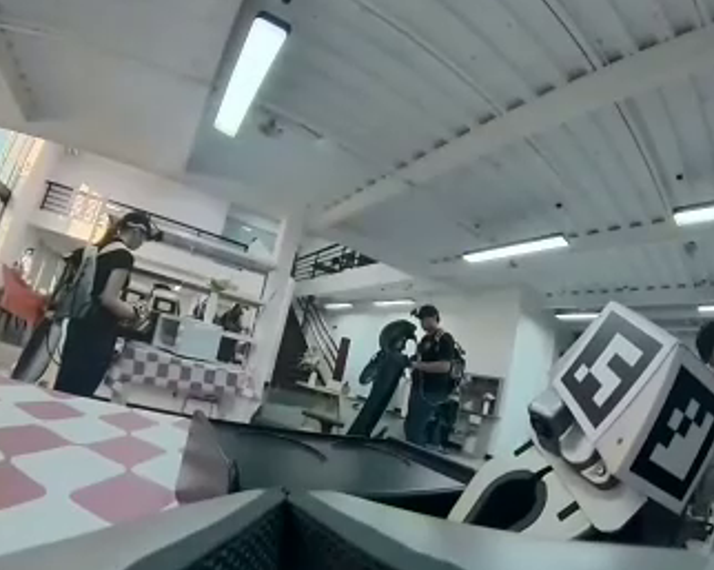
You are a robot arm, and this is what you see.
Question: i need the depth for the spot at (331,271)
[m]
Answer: 5.46 m

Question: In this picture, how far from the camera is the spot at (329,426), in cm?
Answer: 176 cm

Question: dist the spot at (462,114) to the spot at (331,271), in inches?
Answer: 134 in

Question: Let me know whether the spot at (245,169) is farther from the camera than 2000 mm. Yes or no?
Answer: Yes

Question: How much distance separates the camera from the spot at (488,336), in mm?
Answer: 5338 mm

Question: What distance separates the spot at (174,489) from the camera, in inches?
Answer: 10 in

